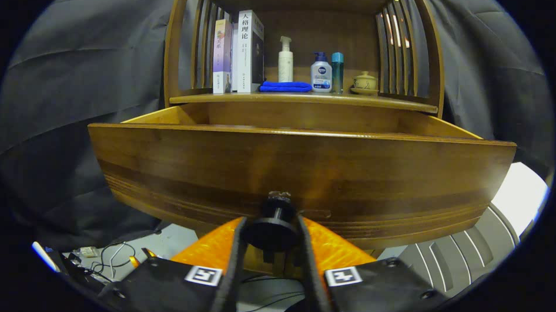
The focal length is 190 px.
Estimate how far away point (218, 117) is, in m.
0.447
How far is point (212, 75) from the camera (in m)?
0.479
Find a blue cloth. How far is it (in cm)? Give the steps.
Pixel: (286, 87)
Opposite edges: (260, 86), (311, 87)
Apparent size = sqrt((311 - 260)^2 + (87 - 86)^2) = 51 px
Real size ≈ 13.1 cm
Distance from the camera = focal length * real size / apparent size = 190 * 13.1 / 51 = 48.8 cm
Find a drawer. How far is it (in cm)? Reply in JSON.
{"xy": [388, 175], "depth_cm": 12.7}
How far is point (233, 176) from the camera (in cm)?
14.8
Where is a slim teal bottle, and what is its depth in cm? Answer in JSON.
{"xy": [335, 55], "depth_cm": 47.9}
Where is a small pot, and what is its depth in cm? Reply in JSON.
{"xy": [364, 81], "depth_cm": 49.2}
